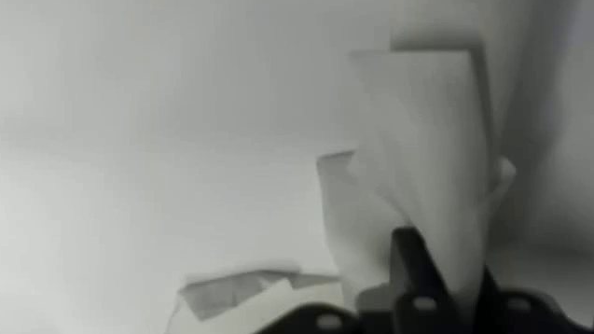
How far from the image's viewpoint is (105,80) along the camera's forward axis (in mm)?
202

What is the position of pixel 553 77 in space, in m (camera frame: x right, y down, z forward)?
(0.065, -0.022, 0.173)

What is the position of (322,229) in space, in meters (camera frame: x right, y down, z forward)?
(0.007, 0.017, 0.186)

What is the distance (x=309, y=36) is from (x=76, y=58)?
70 millimetres

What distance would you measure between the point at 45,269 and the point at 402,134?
0.116 metres

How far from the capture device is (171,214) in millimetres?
196

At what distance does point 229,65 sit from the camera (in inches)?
7.59

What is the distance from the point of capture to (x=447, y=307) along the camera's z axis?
0.126 m

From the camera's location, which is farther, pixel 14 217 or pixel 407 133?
pixel 14 217

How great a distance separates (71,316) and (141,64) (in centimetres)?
7.8

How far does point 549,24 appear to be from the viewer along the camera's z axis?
0.569 ft

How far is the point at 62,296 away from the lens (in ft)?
0.669

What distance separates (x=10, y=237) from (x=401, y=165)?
0.403ft

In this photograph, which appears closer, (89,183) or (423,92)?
(423,92)

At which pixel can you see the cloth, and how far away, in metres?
(424, 133), 0.159 metres

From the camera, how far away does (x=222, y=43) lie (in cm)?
19.3

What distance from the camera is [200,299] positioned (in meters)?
0.192

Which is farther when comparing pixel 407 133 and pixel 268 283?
pixel 268 283
